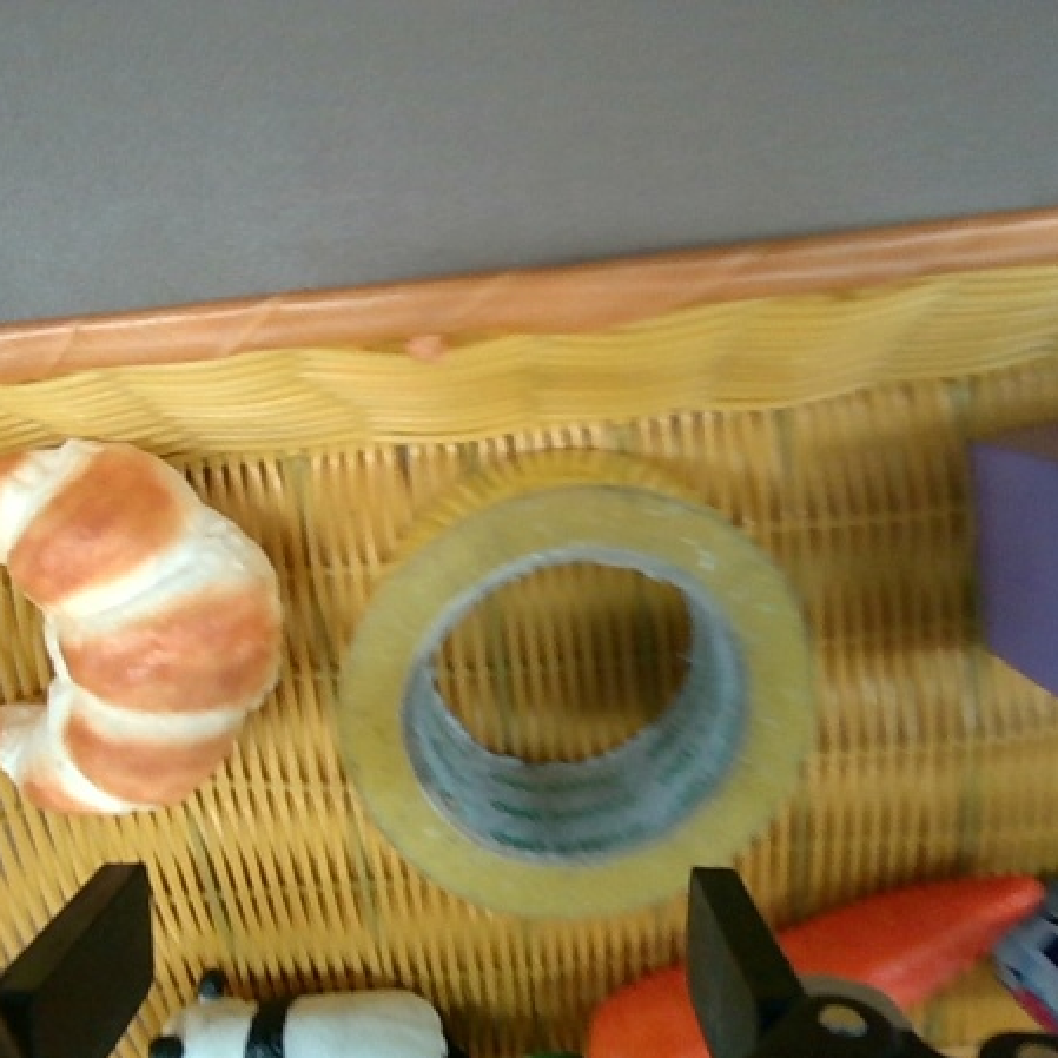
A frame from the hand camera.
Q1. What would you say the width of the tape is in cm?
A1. 11.0

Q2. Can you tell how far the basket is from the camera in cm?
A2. 22.9

